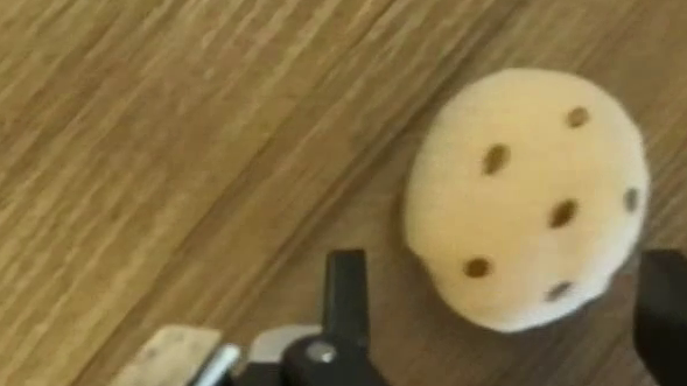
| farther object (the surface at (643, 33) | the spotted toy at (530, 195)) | The surface at (643, 33). |
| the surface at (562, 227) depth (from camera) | 0.167 m. |
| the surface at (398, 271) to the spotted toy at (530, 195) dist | 0.041 m. |
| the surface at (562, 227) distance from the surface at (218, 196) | 0.072 m. |
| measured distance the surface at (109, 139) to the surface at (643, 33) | 0.120 m. |
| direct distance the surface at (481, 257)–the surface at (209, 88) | 0.065 m. |
